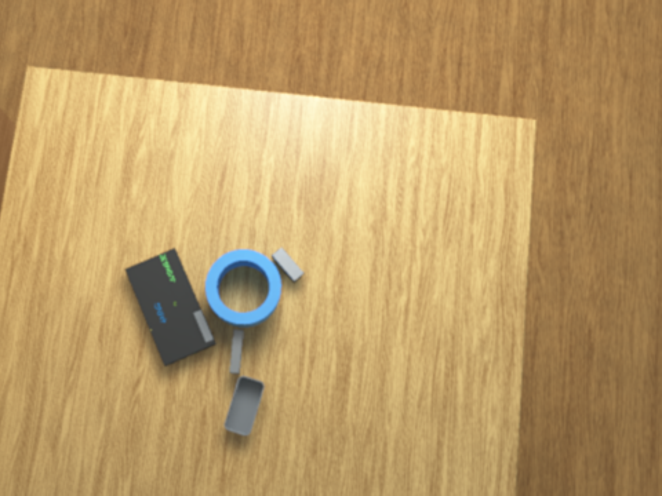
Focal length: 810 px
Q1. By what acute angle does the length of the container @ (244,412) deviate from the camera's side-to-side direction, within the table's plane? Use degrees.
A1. 74°

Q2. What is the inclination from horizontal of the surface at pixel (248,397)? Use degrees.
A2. 0°

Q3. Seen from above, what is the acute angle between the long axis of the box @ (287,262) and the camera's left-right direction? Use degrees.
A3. 49°

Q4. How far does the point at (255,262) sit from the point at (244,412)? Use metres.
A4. 0.22m

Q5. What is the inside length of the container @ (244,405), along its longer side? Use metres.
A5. 0.08m

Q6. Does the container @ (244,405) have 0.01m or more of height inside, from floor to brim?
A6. yes

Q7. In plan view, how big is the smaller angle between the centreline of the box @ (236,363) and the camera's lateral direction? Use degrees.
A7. 86°

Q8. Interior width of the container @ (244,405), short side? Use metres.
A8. 0.04m

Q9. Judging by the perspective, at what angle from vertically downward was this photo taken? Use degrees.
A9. 12°

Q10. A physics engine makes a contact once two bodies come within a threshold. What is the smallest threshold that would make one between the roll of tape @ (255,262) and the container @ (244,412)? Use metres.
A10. 0.07m

